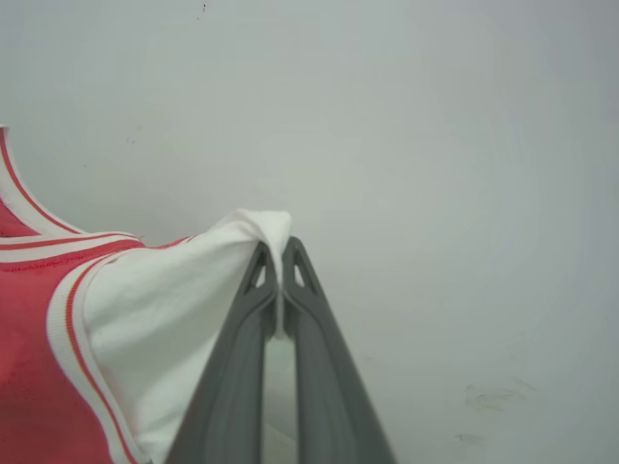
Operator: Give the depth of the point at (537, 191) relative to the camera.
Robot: 41.3cm
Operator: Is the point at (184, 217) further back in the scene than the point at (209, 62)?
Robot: yes
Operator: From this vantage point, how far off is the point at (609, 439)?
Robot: 51.2cm
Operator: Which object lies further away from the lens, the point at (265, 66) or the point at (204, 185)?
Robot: the point at (204, 185)
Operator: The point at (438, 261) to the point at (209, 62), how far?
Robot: 45.7cm
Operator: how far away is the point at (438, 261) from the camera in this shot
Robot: 48.2cm
